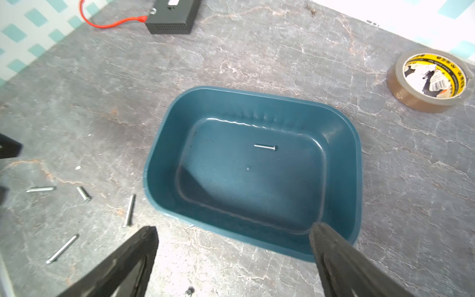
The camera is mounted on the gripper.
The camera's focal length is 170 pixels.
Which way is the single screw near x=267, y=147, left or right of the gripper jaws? Right.
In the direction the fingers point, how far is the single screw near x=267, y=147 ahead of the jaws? Roughly 17.3 cm.
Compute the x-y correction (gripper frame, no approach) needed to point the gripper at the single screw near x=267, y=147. 5.1 cm to the right / 3.5 cm down.
